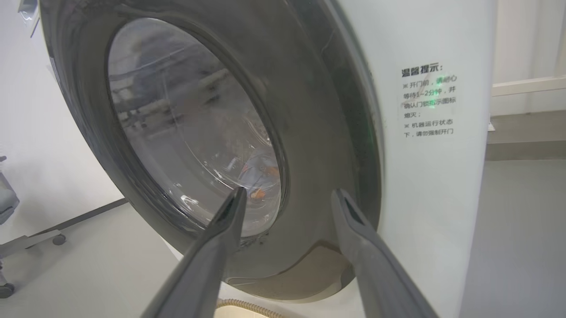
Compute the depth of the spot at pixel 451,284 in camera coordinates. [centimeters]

20.3 centimeters

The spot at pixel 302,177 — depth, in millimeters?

183 millimeters

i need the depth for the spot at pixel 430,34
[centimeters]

12.0 centimeters

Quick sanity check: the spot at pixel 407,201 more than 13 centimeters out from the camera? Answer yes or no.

yes

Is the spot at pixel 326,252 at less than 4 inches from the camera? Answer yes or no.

no

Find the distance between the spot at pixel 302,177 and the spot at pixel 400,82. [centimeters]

9.7 centimeters

